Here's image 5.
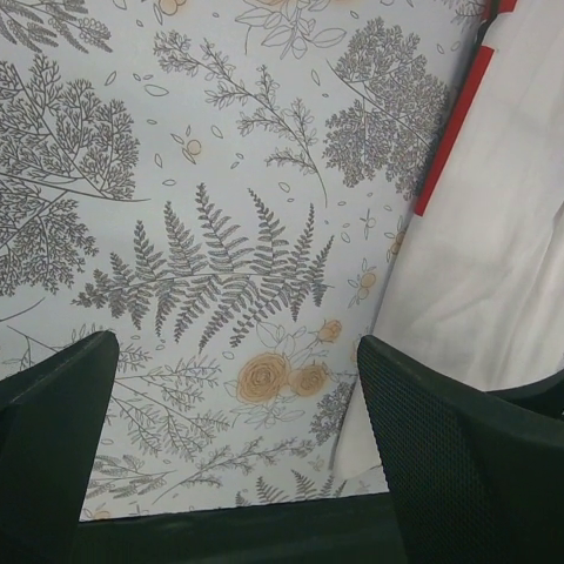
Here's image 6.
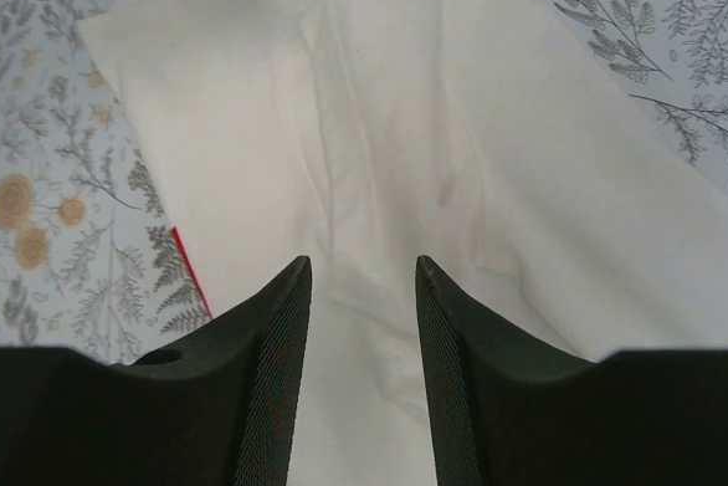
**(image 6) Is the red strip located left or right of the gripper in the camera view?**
left

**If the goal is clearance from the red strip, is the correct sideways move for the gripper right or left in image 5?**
left

